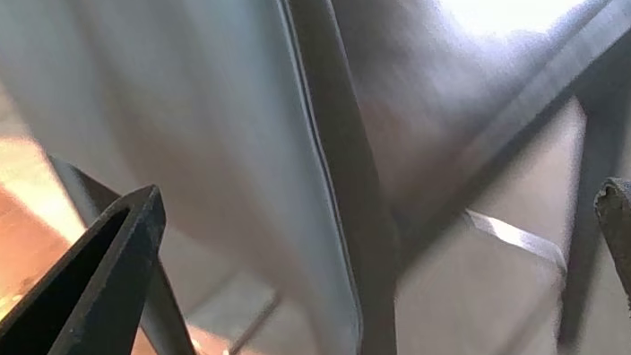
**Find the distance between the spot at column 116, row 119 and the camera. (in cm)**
31.3 centimeters

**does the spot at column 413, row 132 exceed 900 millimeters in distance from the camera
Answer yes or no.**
no

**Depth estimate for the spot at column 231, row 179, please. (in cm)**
26.2 centimeters

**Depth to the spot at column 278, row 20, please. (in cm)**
19.0 centimeters

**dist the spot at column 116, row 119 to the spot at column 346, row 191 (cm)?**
14.1 centimeters

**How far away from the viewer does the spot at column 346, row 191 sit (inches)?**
9.7 inches

